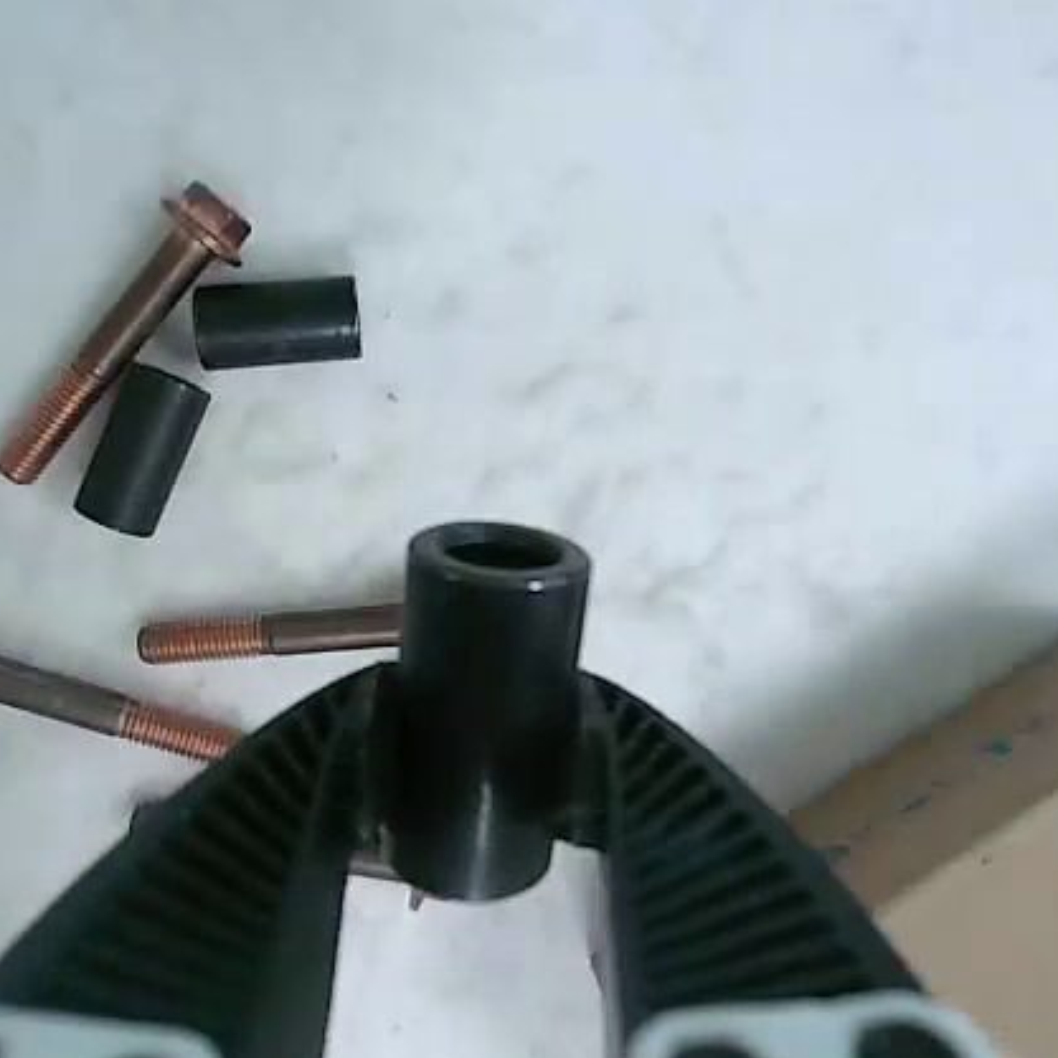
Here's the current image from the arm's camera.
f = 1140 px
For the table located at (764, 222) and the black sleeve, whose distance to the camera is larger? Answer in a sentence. The more distant is the table.
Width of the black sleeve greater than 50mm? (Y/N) N
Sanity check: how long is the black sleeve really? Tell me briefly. About 43mm.
